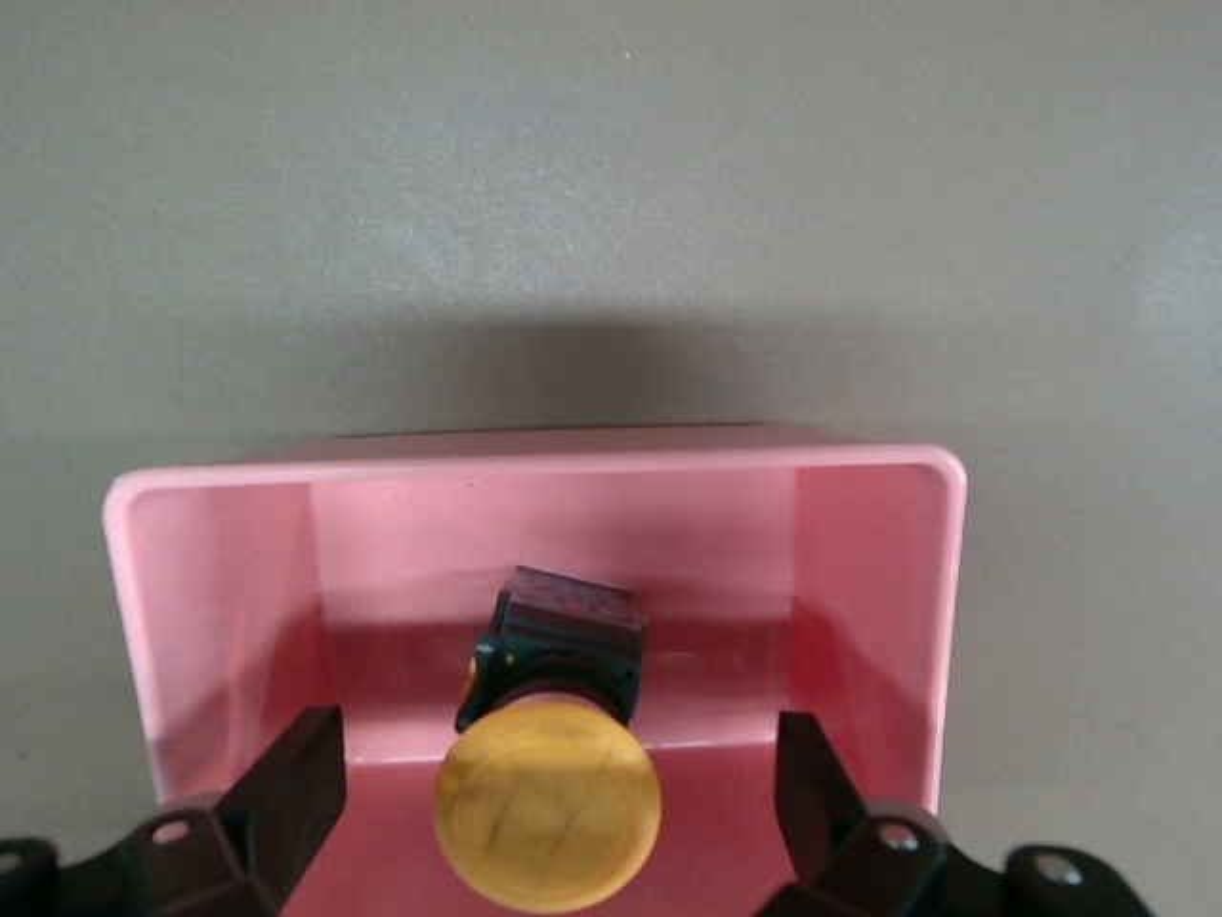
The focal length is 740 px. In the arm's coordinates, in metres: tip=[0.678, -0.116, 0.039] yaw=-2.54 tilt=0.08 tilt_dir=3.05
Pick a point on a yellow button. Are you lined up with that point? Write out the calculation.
Yellow button: pixel (548, 803)
Where the gripper would land: (567, 730)
Gap right in the image: about -0.003 m
Gap up in the image: about 0.011 m, after correcting for the viewing angle (in raw pixels, the point is below the landing spot)
Image right, in the arm's axes = (cos(yaw), sin(yaw)) = (cos(-2.54), sin(-2.54)) = (-0.824, -0.566)
Image up, in the arm's axes = (-sin(yaw), cos(yaw)) = (0.566, -0.824)
Move = gap right * image right + gap up * image up = -0.003 * (-0.824, -0.566) + 0.011 * (0.566, -0.824) = (0.009, -0.007) m
New position = tip + move = (0.678, -0.116) + (0.009, -0.007) = (0.687, -0.123) m
Length of the move = sqrt(0.009^2 + (-0.007)^2) = 0.011 m
Lined up (within 0.02 m)? 0.011 < 0.02, so yes
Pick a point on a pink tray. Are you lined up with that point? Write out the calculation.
Pink tray: pixel (535, 459)
Where the gripper would land: (567, 730)
Gap right in the image: about -0.004 m
Gap up in the image: about 0.066 m
Image right, in the arm's axes = (cos(yaw), sin(yaw)) = (cos(-2.54), sin(-2.54)) = (-0.824, -0.566)
Image up, in the arm's axes = (-sin(yaw), cos(yaw)) = (0.566, -0.824)
Move = gap right * image right + gap up * image up = -0.004 * (-0.824, -0.566) + 0.066 * (0.566, -0.824) = (0.041, -0.052) m
New position = tip + move = (0.678, -0.116) + (0.041, -0.052) = (0.719, -0.168) m
Length of the move = sqrt(0.041^2 + (-0.052)^2) = 0.066 m
Lined up (within 0.02 m)? 0.066 >= 0.02, so no
